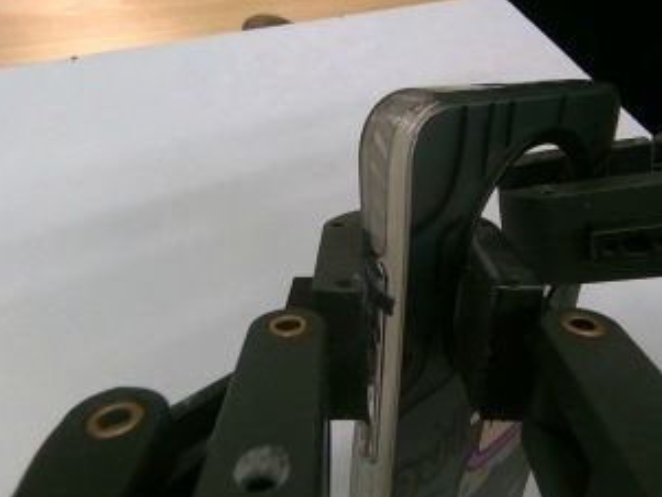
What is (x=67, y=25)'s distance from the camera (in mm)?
338

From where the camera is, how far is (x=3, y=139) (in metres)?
0.256

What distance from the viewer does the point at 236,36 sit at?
1.119 feet

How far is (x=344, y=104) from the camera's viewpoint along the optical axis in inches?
12.99

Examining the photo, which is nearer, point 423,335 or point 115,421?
point 115,421

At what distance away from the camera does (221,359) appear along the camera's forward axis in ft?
0.721

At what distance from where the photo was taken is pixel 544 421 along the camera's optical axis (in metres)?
0.074

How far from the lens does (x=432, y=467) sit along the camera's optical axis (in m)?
0.106

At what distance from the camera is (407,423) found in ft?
0.315

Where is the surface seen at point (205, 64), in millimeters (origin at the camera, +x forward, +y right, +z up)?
(319, -83, 122)

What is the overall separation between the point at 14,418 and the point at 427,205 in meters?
0.191

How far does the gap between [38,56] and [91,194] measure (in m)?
0.136

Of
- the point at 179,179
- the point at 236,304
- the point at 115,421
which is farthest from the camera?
the point at 179,179

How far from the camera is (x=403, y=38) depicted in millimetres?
391

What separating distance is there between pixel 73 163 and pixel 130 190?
1.32 inches

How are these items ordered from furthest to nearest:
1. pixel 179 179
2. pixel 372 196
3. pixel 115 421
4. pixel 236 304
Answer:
pixel 179 179
pixel 236 304
pixel 372 196
pixel 115 421

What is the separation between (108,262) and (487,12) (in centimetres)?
41.1

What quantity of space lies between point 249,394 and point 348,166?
25.1 cm

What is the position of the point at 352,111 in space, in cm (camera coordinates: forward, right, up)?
(32.8, 1.6, 9.5)

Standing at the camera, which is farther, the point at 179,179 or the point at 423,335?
the point at 179,179

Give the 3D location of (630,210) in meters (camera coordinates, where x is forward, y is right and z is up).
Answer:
(0.091, 0.059, 0.008)

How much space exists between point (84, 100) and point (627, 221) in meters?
0.288

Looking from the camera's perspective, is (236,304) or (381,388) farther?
(236,304)
